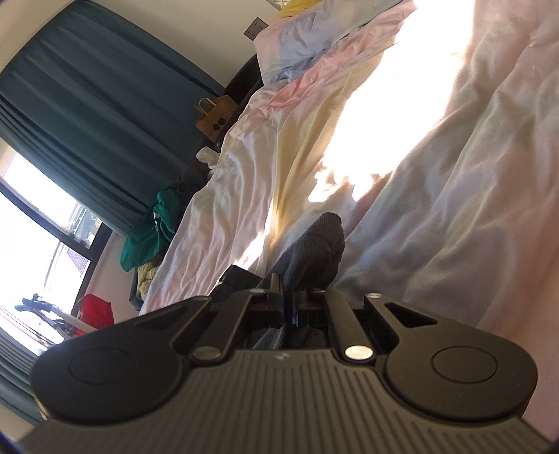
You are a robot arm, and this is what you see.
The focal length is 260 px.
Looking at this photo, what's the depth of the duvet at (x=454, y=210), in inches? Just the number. 5.6
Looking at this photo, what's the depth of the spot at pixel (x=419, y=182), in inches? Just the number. 7.3
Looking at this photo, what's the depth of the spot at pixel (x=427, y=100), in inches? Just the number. 8.4
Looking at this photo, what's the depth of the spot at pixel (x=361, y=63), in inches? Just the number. 15.1
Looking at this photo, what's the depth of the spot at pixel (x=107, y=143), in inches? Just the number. 52.8
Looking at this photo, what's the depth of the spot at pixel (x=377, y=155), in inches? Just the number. 9.6
